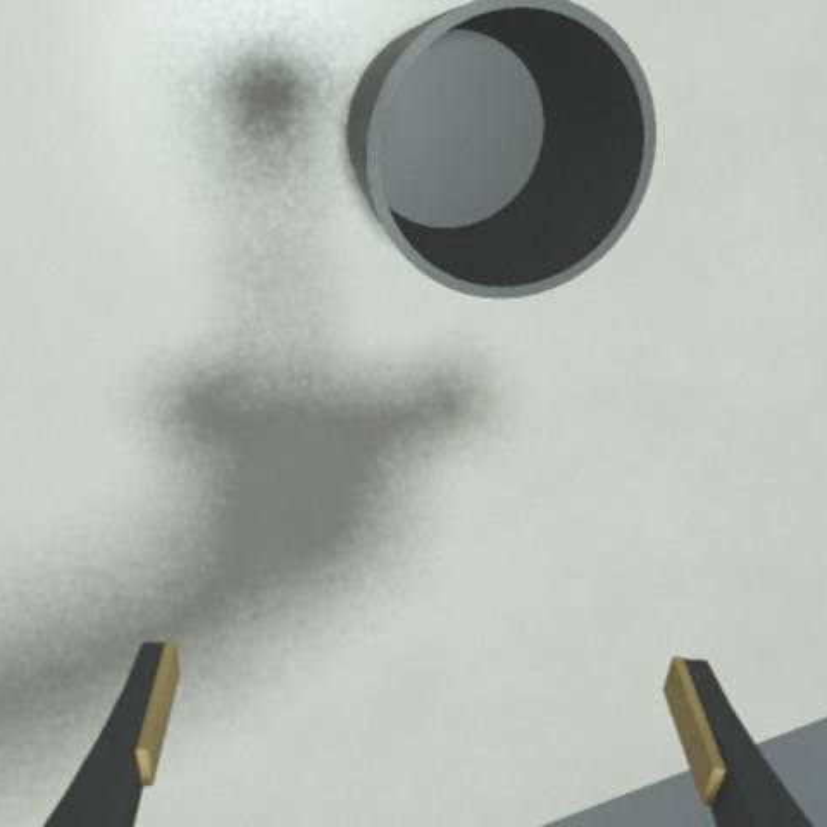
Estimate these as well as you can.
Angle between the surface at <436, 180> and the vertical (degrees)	90 degrees
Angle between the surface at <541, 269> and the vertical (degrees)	1 degree
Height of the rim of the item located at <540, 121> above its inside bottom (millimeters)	91 millimeters
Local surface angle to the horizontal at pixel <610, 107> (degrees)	89 degrees
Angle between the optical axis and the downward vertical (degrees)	23 degrees
